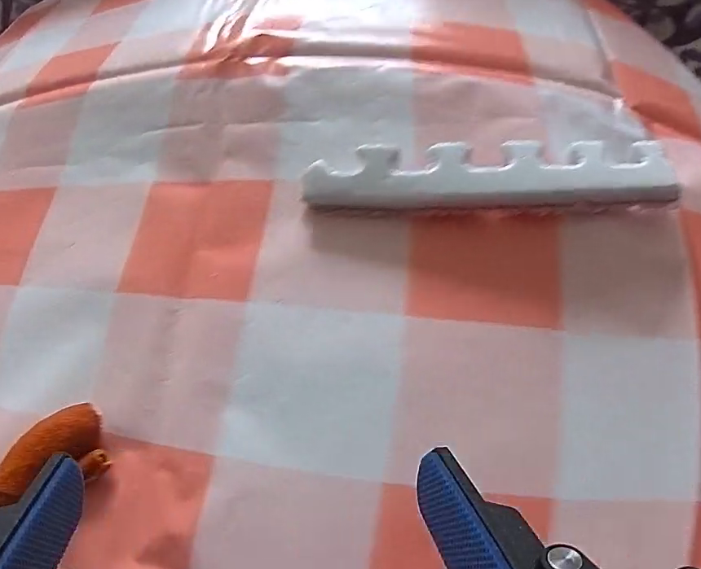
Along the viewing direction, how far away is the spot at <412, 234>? 0.185 metres.
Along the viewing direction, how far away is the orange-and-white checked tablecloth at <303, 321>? 0.174 metres.
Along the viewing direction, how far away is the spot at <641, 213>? 0.172 metres.
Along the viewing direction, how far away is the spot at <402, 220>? 0.188 metres.
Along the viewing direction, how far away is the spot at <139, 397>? 0.166 metres.
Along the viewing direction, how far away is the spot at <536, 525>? 0.137 metres.
